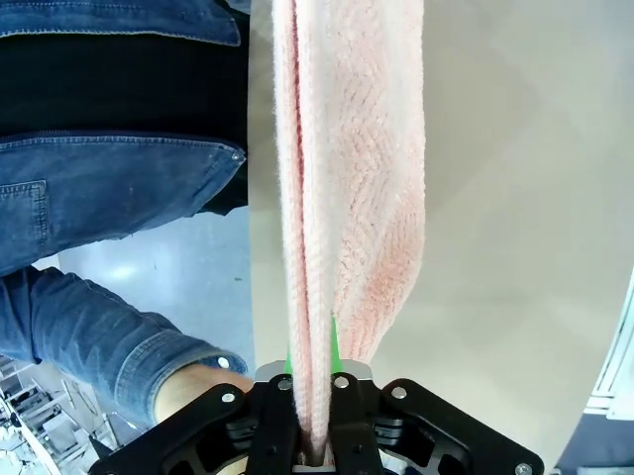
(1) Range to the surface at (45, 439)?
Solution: about 3178 mm
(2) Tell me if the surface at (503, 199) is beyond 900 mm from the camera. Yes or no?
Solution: no
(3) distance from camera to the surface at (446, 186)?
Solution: about 449 mm
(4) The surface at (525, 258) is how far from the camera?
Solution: about 425 mm
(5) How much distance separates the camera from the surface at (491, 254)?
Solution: about 444 mm
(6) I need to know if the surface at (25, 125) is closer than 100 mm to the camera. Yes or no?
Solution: no
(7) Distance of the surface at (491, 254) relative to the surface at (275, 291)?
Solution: about 347 mm
